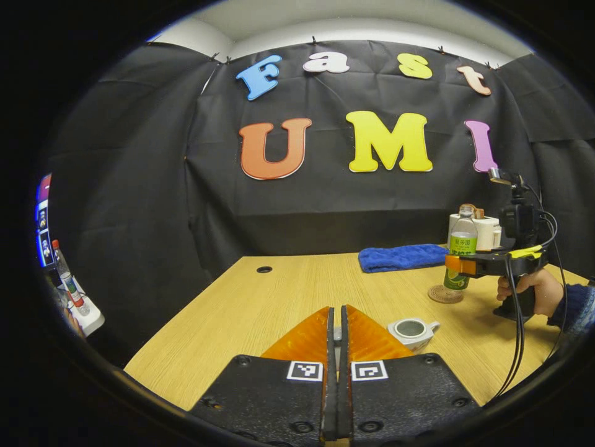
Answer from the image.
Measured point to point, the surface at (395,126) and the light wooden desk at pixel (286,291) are 75.3 cm apart.
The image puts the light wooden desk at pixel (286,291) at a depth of 46.1 cm.
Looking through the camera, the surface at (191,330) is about 28.7 cm away.
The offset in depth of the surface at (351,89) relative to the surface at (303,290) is 17.9 cm.
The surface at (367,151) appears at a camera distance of 65.5 cm.
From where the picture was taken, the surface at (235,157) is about 74.9 cm away.
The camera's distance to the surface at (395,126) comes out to 61.6 cm.
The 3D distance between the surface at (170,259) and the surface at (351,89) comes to 106.4 cm.
